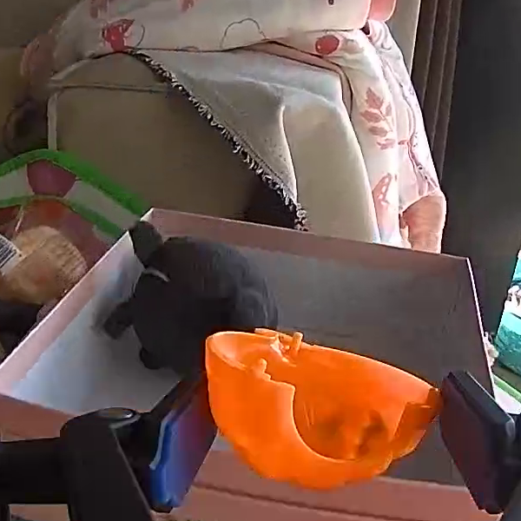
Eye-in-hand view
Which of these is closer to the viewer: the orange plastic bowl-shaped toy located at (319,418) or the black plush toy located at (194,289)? The orange plastic bowl-shaped toy is closest.
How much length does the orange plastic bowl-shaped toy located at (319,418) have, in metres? 0.041 metres, roughly.
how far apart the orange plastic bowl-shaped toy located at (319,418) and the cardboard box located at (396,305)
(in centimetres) It's about 27.3 centimetres.
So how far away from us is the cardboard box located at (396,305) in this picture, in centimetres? I'd estimate 38.8 centimetres.
